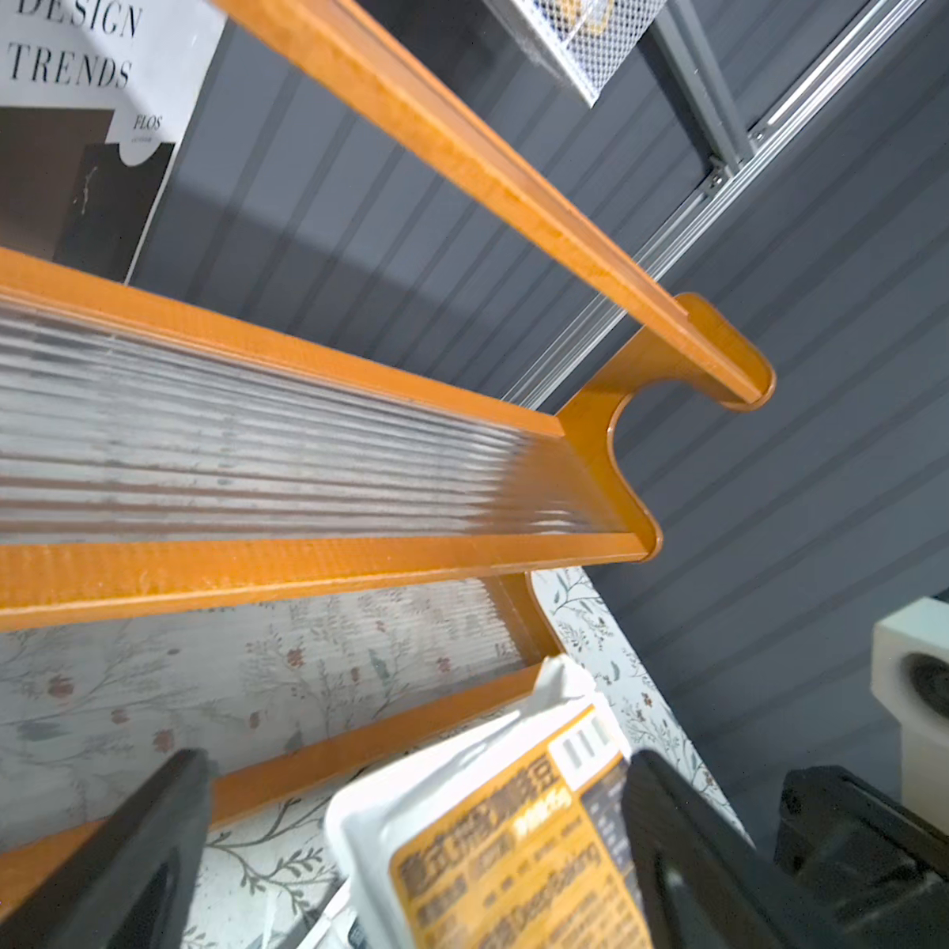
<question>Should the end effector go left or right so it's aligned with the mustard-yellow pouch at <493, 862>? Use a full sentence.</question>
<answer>Aligning the TCP with the mustard-yellow pouch at <493, 862> requires a shift to the right.</answer>
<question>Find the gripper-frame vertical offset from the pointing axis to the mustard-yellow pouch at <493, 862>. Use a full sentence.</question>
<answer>The gripper's vertical error to the mustard-yellow pouch at <493, 862>, expressed in its own frame, is 4.3 centimetres down.</answer>
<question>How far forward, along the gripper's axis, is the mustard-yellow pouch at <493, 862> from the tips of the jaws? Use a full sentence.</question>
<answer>Ignoring sideways offset, the mustard-yellow pouch at <493, 862> is ahead of the fingertips along the gripper's axis by 1.0 centimetres.</answer>
